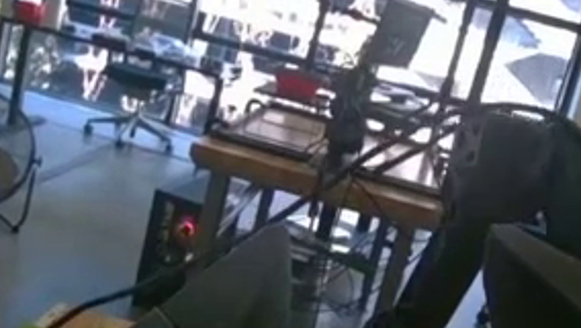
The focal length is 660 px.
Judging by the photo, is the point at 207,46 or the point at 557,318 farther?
the point at 207,46

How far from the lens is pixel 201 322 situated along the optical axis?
0.234 feet

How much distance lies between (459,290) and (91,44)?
4.495 m

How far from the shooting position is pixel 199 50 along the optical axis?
466.3 centimetres

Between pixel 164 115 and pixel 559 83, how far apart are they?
109.44 inches

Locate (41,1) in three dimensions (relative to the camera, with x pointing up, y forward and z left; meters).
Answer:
(1.106, 4.567, 1.676)

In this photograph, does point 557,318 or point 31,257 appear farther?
point 31,257

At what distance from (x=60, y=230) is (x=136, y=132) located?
174.3 centimetres

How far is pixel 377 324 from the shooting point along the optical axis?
25.23 inches

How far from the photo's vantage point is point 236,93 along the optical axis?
15.272 ft

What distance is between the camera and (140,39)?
470.9 cm

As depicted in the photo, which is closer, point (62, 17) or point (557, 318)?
point (557, 318)

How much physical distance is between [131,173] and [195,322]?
13.919 feet

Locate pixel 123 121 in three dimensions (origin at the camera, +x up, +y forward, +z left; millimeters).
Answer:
(302, 4788, 1173)

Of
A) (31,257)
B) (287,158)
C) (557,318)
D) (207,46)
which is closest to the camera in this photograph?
(557,318)

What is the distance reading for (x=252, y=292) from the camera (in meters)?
0.080

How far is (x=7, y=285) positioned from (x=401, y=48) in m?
1.838

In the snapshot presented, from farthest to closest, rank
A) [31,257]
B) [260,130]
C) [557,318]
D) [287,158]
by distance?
[31,257], [260,130], [287,158], [557,318]

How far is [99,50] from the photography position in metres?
4.738

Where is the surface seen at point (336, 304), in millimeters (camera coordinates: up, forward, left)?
(-609, 2908, -206)

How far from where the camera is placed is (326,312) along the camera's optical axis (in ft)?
9.411

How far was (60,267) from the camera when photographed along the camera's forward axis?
2.845 metres

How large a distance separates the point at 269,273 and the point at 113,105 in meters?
4.893
